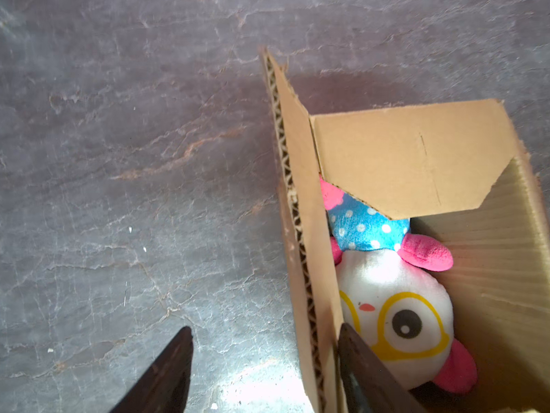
Q: If the photo were mistakenly rotated 180 degrees and then flipped left-to-right, which side of centre would the box at [447, 154] be on, left or right?
A: right
Q: Which side of the plush toy at [397, 307] do I put my fingers on to slide it farther from the gripper, left or right, in the camera view?
A: left
